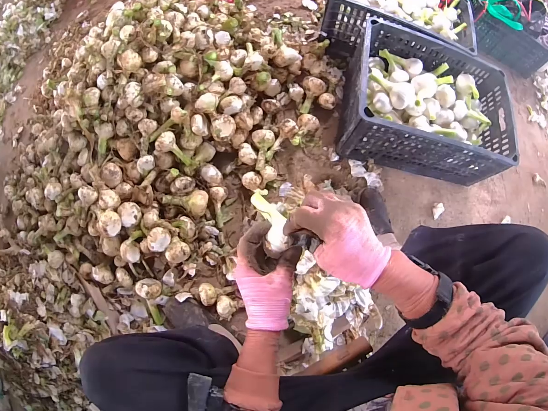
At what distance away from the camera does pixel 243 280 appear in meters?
0.343

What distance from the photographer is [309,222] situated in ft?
1.002

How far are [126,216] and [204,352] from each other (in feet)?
1.159

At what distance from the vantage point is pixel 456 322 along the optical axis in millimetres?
251

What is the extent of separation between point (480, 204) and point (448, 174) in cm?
18.3

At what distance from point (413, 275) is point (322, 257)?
0.109 metres

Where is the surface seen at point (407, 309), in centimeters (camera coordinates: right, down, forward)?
(15.0, 12.3, 28.4)

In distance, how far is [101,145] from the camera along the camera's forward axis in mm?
613

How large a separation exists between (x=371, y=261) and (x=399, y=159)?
0.479 m

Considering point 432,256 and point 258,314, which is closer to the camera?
point 258,314

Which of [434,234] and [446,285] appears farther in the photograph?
[434,234]

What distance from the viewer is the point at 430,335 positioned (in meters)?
0.267

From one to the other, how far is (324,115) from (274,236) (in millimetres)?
498

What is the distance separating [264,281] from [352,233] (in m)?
0.121

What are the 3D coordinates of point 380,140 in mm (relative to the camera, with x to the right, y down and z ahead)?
(238, -143, 590)

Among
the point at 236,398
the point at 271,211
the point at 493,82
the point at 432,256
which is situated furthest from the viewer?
the point at 493,82

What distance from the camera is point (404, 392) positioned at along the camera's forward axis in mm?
238

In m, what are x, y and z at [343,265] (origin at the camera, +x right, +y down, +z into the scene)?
(0.073, 0.065, 0.295)

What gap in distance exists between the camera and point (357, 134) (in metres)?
0.580

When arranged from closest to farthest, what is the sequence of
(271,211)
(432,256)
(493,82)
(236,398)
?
(236,398), (271,211), (432,256), (493,82)

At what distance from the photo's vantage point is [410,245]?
550 mm

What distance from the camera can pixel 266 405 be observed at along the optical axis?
276mm

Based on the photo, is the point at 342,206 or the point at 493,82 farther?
the point at 493,82
